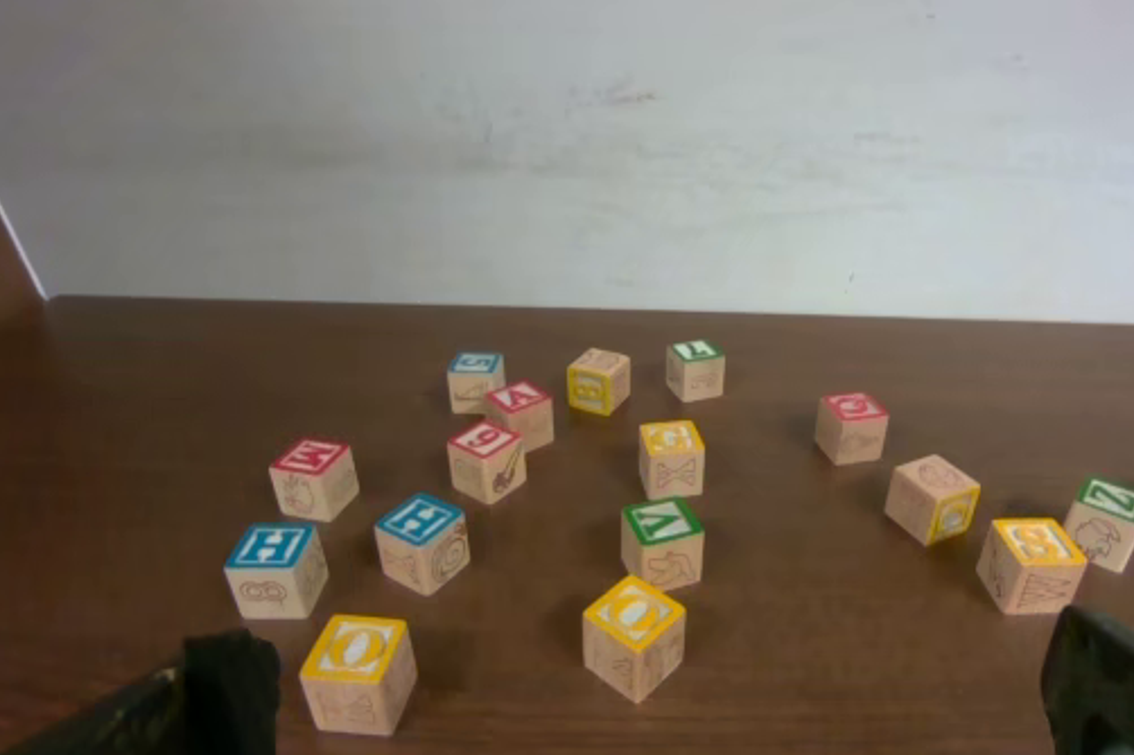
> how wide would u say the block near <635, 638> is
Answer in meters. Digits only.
0.045
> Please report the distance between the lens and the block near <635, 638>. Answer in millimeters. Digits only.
280
